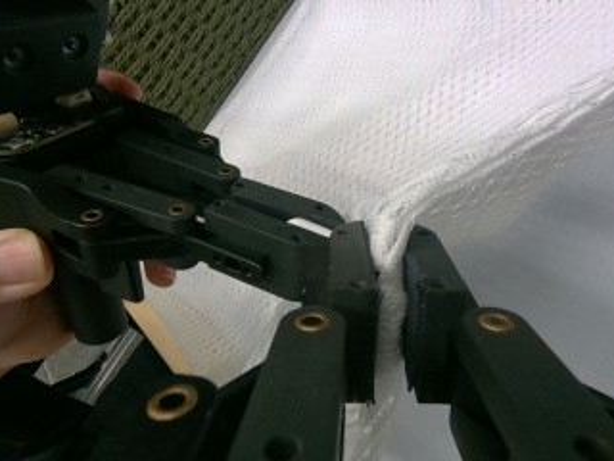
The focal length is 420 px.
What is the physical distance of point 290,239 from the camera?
141 millimetres

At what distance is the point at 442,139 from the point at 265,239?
0.135 metres

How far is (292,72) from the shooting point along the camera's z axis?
1.200 ft

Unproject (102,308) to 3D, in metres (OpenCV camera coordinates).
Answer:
(-0.093, 0.036, 0.200)

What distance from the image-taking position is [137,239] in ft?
0.475

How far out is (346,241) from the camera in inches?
3.85

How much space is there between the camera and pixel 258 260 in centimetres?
15.0

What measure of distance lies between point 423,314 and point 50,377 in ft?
5.966

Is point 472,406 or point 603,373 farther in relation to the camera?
point 603,373

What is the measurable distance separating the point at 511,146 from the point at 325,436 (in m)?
0.095

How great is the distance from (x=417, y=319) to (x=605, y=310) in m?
0.119

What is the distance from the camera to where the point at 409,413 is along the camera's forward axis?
175 mm

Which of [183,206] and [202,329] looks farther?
[202,329]

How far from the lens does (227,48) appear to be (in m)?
0.404

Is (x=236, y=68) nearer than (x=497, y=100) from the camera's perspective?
No

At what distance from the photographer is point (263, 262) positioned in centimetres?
15.2

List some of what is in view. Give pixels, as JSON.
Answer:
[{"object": "mesh", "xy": [534, 106]}]

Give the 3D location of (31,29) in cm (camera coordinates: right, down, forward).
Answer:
(-9.3, -6.8, 14.9)
